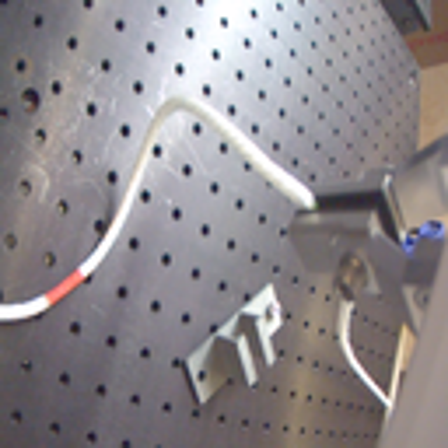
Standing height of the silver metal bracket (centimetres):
2.9
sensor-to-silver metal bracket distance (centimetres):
24.4
